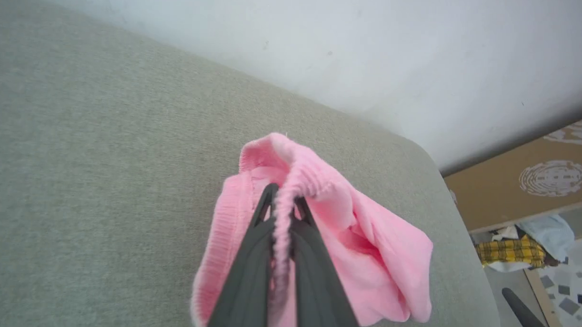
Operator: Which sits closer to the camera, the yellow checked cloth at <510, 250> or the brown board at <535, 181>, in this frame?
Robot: brown board
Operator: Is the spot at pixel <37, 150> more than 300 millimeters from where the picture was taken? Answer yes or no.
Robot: No.
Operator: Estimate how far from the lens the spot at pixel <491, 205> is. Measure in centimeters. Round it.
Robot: 107
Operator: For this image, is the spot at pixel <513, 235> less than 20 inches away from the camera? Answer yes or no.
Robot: No.
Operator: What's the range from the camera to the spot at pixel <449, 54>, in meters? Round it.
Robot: 0.51
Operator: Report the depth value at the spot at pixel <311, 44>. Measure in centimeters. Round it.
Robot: 45
